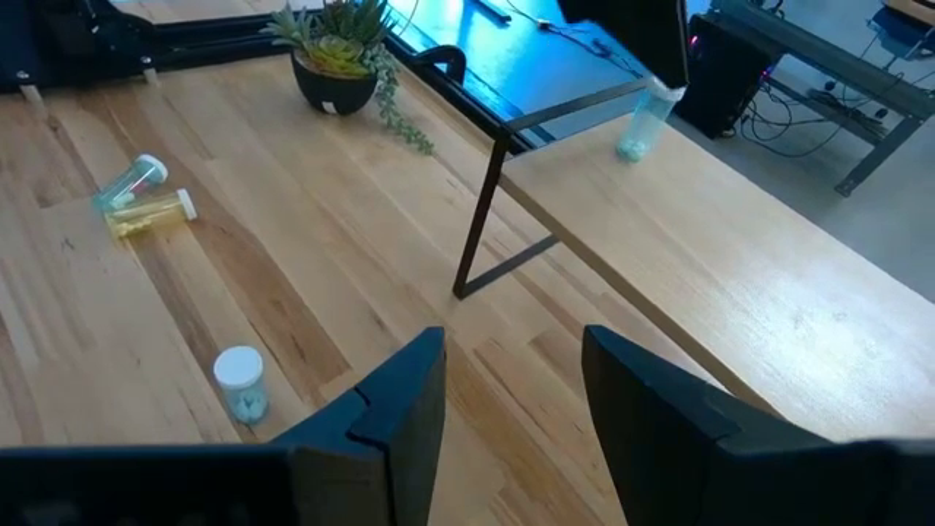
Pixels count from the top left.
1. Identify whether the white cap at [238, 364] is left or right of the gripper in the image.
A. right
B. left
B
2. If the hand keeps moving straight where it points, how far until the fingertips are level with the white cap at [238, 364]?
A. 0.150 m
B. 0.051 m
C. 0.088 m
A
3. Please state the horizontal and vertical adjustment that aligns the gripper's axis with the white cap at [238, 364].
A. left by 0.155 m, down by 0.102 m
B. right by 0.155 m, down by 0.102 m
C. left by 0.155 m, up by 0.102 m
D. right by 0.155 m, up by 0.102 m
A
